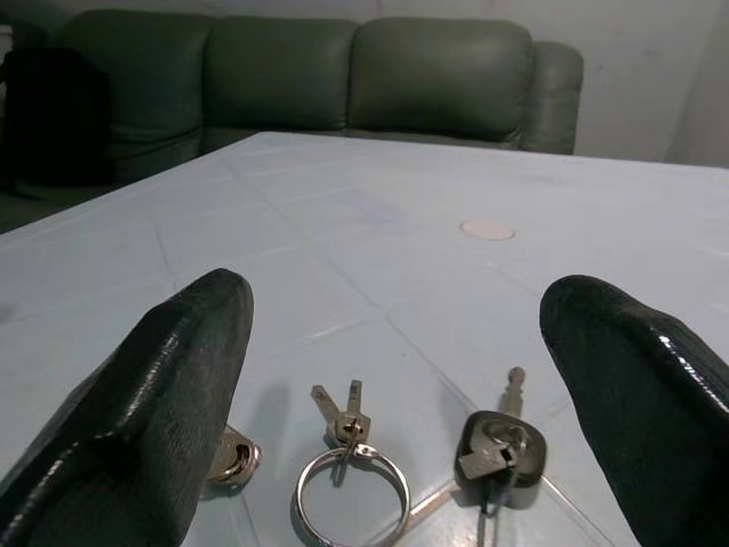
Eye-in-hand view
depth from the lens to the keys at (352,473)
Around 18.1 cm.
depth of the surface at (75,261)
Around 33.0 cm.
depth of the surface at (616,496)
Around 7.8 cm.
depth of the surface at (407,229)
Around 42.6 cm.
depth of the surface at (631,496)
Around 7.3 cm.
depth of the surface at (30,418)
Around 19.6 cm.
